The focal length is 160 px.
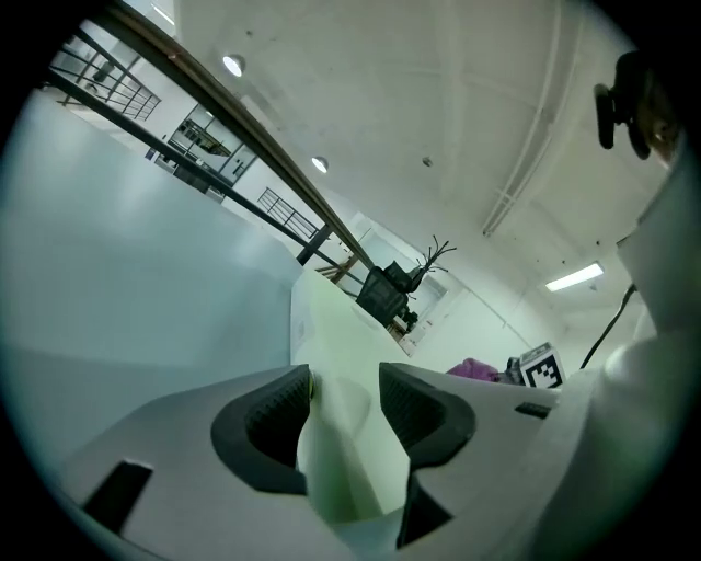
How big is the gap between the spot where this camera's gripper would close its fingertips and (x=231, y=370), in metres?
0.11

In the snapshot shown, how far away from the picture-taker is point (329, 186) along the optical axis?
4411 mm

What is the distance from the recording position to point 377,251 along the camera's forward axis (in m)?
5.33

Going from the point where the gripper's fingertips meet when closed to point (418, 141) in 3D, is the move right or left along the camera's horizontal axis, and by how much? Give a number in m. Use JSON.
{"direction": "right", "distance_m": 1.262}

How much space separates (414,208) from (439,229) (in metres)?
0.76

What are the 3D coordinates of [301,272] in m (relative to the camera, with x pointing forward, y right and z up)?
(0.518, -0.154, 0.027)

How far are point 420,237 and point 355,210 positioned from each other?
6.812ft

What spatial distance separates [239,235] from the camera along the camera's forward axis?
35.5 cm

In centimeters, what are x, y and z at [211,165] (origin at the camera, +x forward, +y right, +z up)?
(421.4, -498.6, 415.5)

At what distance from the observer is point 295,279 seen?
1.350ft

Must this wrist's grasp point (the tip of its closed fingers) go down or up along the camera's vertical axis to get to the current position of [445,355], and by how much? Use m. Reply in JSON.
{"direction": "down", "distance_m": 1.549}

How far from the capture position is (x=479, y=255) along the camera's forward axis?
2.96 meters

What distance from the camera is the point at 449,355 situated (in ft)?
9.97

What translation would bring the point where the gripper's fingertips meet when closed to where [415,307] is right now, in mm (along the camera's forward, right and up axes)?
(5234, 2214, -852)

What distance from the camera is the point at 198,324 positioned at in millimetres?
117

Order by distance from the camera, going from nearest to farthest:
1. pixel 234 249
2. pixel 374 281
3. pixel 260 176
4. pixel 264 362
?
pixel 264 362, pixel 234 249, pixel 374 281, pixel 260 176

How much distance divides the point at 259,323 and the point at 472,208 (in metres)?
4.04

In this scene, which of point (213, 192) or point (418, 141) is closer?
point (418, 141)

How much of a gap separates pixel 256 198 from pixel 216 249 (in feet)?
22.22

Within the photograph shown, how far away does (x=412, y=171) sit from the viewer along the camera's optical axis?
10.515ft

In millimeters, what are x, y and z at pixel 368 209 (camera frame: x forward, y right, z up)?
(3934, 465, 1772)

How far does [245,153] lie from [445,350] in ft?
29.56

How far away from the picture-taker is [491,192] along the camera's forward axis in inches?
85.28

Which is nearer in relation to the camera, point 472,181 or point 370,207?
point 472,181

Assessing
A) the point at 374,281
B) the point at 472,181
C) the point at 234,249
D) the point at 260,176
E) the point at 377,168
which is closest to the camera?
the point at 234,249

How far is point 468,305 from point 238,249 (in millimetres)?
4110

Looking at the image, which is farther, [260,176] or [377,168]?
[260,176]
